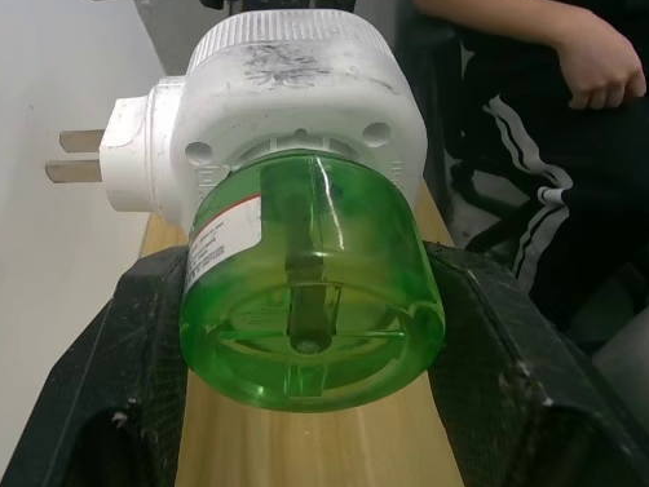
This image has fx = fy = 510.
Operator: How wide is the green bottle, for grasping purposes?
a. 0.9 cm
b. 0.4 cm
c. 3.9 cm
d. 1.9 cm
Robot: c. 3.9 cm
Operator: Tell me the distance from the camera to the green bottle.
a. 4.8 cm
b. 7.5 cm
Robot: b. 7.5 cm
